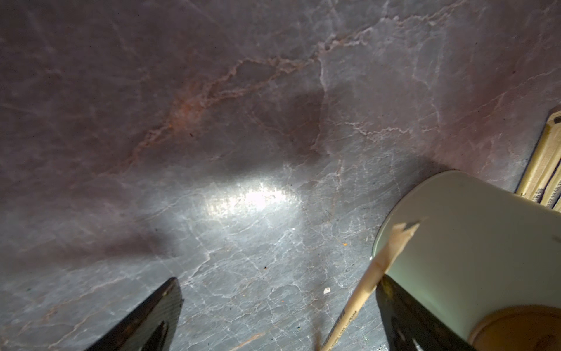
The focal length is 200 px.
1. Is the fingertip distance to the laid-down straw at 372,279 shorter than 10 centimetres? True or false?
true
